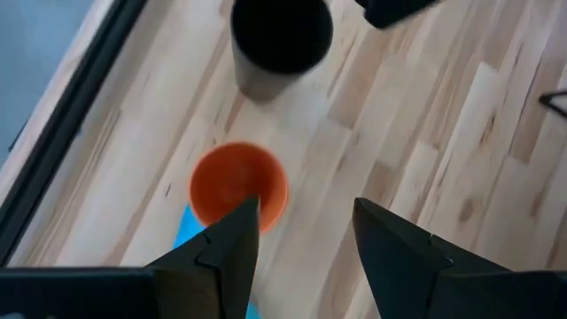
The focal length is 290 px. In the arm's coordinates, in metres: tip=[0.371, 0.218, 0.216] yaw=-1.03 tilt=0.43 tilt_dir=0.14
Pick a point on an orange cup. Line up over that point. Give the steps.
Orange cup: pixel (236, 184)
Where the gripper would land: (267, 190)
Gap right in the picture ≈ -0.027 m
Gap up in the picture ≈ 0.003 m
Picture right, in the arm's axes = (cos(yaw), sin(yaw)) = (cos(-1.03), sin(-1.03)) = (0.515, -0.857)
Picture up, in the arm's axes = (-sin(yaw), cos(yaw)) = (0.857, 0.515)
Move = gap right × picture right + gap up × picture up = -0.027 × (0.515, -0.857) + 0.003 × (0.857, 0.515) = (-0.011, 0.025) m
Goal = tip + move = (0.371, 0.218) + (-0.011, 0.025) = (0.360, 0.243) m
Distance to move = √((-0.011)² + 0.025²) = 0.027 m
Lined up already (within 0.02 m)? 0.027 ≥ 0.02, so no
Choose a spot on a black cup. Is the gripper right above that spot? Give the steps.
Black cup: pixel (281, 43)
Where the gripper would land: (267, 190)
Gap right in the picture ≈ 0.016 m
Gap up in the picture ≈ 0.148 m
Picture right, in the arm's axes = (cos(yaw), sin(yaw)) = (cos(-1.03), sin(-1.03)) = (0.515, -0.857)
Picture up, in the arm's axes = (-sin(yaw), cos(yaw)) = (0.857, 0.515)
Move = gap right × picture right + gap up × picture up = 0.016 × (0.515, -0.857) + 0.148 × (0.857, 0.515) = (0.135, 0.063) m
Goal = tip + move = (0.371, 0.218) + (0.135, 0.063) = (0.506, 0.281) m
Distance to move = √(0.135² + 0.063²) = 0.149 m
Lined up (within 0.02 m)? 0.149 ≥ 0.02, so no
